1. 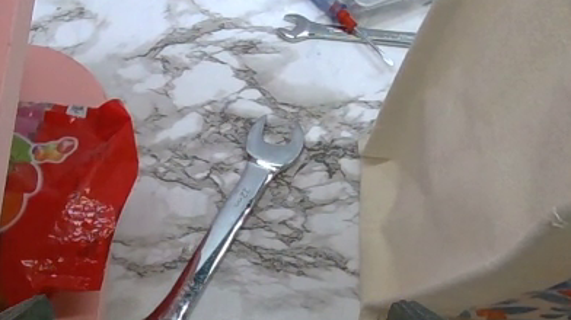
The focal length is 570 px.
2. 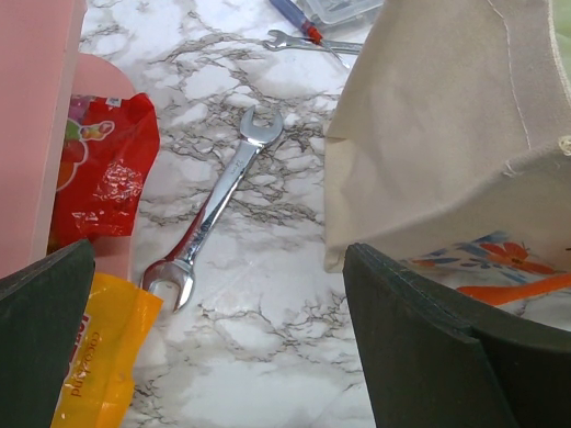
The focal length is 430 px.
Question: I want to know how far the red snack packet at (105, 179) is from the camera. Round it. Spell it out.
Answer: thirty-three centimetres

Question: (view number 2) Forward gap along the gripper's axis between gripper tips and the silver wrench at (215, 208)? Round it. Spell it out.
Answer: eighteen centimetres

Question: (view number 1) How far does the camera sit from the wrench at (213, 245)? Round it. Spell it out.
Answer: forty-one centimetres

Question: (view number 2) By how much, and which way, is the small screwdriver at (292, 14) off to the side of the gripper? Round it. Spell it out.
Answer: seven centimetres right

